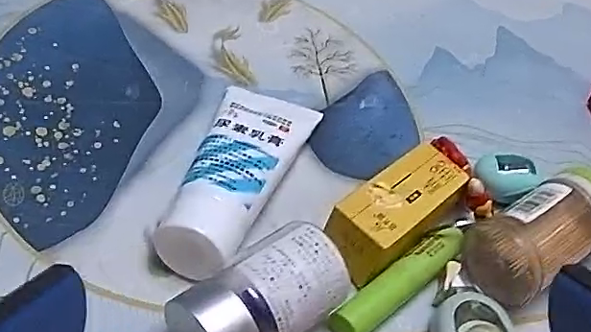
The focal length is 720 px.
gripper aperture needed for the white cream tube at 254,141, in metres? It measures about 0.039 metres.
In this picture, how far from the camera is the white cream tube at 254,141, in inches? The white cream tube at 254,141 sits about 13.7 inches away.
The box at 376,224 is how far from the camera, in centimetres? 31.8 centimetres.
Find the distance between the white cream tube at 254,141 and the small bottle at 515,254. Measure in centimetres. Around 13.6 centimetres, point to point.
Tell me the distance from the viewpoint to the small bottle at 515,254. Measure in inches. It's 12.5 inches away.
